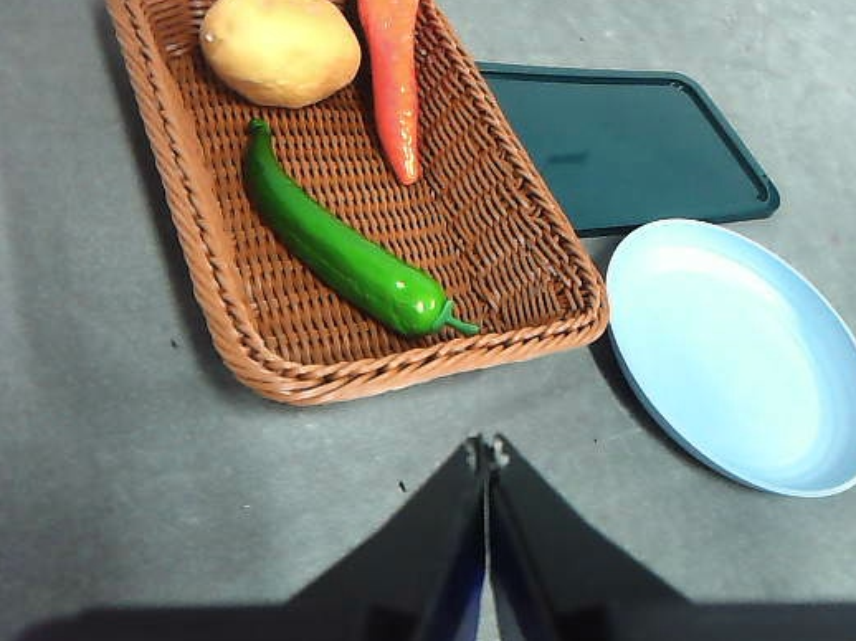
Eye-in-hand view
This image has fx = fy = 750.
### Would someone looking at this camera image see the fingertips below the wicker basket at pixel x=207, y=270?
Yes.

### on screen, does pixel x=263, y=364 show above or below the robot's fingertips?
Pixel x=263, y=364 appears above the robot's fingertips in the 2D image.

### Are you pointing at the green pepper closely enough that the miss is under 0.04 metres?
no

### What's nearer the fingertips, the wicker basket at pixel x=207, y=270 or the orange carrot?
It's the wicker basket that's closer.

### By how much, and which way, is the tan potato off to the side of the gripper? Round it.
Should be 0.11 metres left.

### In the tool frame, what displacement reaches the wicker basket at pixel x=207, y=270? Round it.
Move 0.12 metres left, 0.02 metres down and 0.19 metres forward.

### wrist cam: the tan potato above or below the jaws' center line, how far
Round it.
It's 0.06 metres up.

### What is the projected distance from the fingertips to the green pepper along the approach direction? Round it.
0.24 metres from the fingertips.

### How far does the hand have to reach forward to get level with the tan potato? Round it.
0.31 metres forward.

